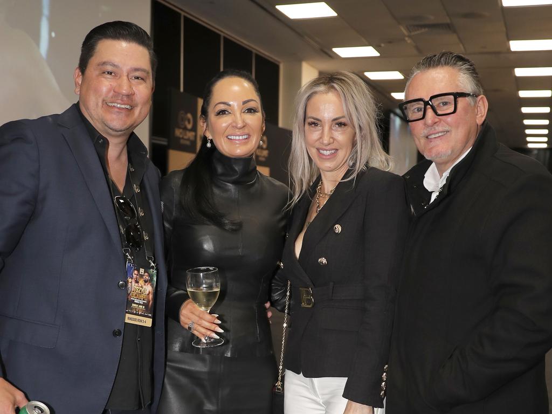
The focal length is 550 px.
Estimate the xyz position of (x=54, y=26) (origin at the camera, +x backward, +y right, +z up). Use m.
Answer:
(-5.31, -2.12, 1.74)

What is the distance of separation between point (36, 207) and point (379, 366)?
1.24 m

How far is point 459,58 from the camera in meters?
1.87

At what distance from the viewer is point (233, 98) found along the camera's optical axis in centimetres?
241

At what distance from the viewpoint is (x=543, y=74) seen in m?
11.5

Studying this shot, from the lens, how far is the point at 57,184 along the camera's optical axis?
1.78m

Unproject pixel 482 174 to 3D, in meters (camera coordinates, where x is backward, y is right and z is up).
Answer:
(-1.70, 0.63, 0.10)

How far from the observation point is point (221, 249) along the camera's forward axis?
7.64 ft

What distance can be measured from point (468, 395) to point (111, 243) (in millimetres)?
1204

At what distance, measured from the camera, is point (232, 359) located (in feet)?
7.48

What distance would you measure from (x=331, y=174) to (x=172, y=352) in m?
0.98

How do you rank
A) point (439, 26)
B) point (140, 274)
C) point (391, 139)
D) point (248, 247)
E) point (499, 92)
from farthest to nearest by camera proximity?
1. point (391, 139)
2. point (499, 92)
3. point (439, 26)
4. point (248, 247)
5. point (140, 274)

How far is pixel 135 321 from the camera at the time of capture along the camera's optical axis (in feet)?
6.33

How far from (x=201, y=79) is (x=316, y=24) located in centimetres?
199

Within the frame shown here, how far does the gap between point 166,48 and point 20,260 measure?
6475mm

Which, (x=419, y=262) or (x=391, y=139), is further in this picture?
(x=391, y=139)

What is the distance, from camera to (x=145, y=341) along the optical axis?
6.67ft

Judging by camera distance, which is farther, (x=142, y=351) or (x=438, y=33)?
(x=438, y=33)

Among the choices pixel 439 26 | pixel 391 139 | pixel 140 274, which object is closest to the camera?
pixel 140 274

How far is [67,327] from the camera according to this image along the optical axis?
177 centimetres

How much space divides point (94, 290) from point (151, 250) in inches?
11.7

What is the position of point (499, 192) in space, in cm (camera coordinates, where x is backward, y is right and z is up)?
(-160, 65, 4)

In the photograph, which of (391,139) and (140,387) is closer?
(140,387)
